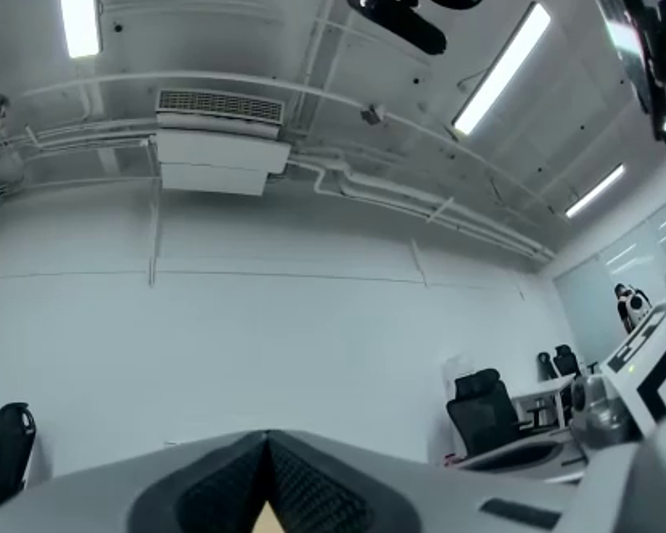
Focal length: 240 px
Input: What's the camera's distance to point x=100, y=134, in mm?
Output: 1217
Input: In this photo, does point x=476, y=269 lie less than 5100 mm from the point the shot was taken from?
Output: Yes
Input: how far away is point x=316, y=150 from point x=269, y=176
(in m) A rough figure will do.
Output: 0.46
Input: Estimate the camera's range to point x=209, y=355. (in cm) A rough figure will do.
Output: 129
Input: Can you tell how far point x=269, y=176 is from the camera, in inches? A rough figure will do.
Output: 82
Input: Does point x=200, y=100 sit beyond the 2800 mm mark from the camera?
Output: No
